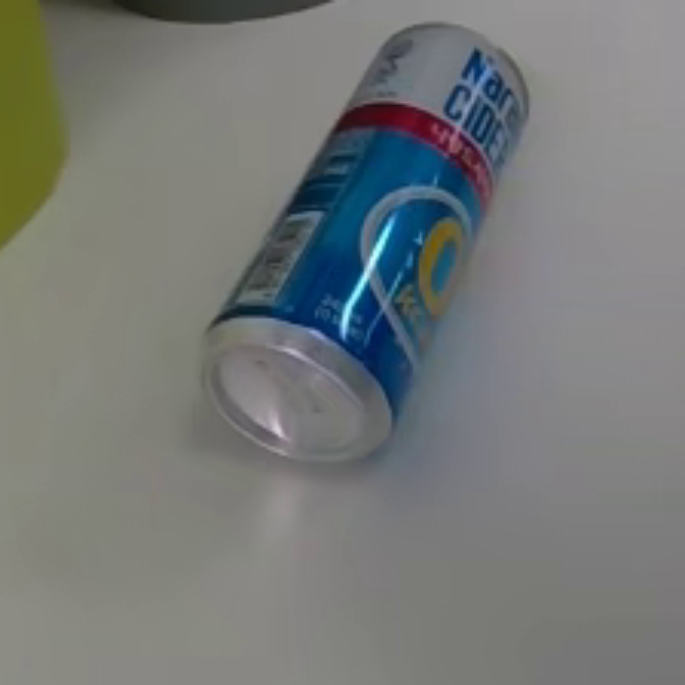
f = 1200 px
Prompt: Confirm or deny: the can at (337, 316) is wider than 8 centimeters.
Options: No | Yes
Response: No

